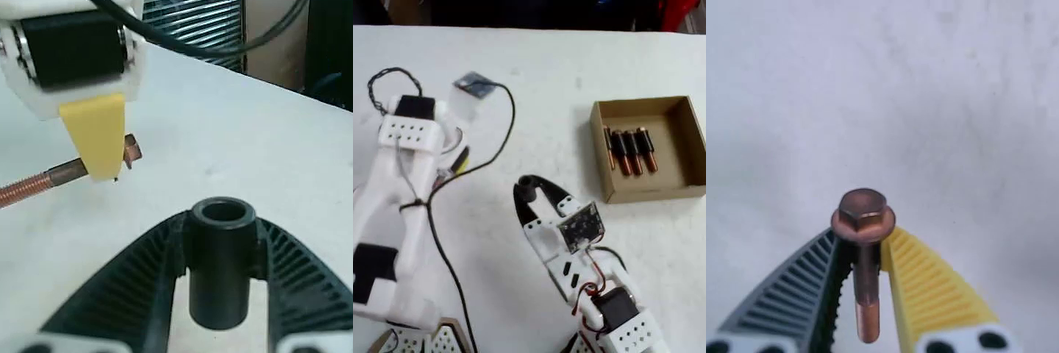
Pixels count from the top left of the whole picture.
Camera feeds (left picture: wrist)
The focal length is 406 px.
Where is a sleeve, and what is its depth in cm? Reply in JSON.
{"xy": [222, 258], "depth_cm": 12.1}
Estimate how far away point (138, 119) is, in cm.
42.6
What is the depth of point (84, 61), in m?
0.172
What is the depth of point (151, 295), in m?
0.094
